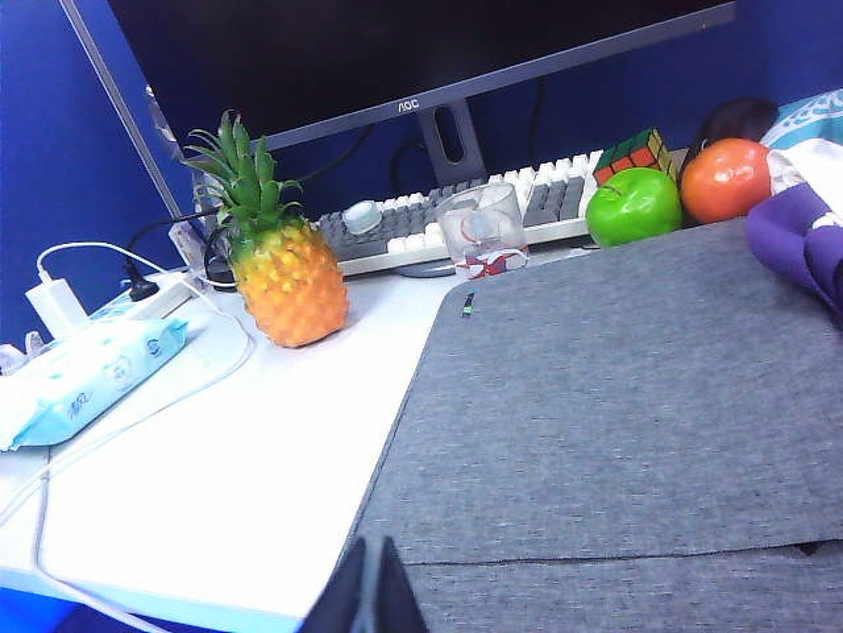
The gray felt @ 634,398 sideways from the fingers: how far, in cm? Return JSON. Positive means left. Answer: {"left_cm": -12.5}
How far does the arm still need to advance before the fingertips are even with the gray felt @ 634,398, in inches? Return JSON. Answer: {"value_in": 8.5}
